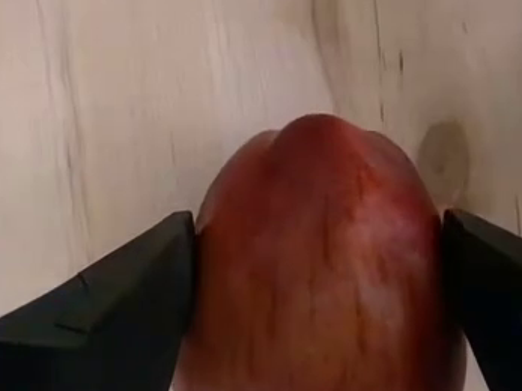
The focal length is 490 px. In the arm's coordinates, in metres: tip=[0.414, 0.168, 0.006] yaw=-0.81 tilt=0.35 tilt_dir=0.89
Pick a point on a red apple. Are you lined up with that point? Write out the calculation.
Red apple: pixel (315, 271)
Going straight down, the gripper lands at: (326, 234)
Error right in the image ≈ -0.003 m
Error up in the image ≈ -0.001 m
Image right, in the arm's axes = (cos(yaw), sin(yaw)) = (cos(-0.81), sin(-0.81)) = (0.689, -0.724)
Image up, in the arm's axes = (-sin(yaw), cos(yaw)) = (0.724, 0.689)
Move = error right × image right + error up × image up = -0.003 × (0.689, -0.724) + (-0.001) × (0.724, 0.689) = (-0.003, 0.001) m
New position = tip + move = (0.414, 0.168) + (-0.003, 0.001) = (0.411, 0.169) m
Length of the move = √((-0.003)² + 0.001²) = 0.003 m
Lined up (within 0.02 m)? 0.003 < 0.02, so yes
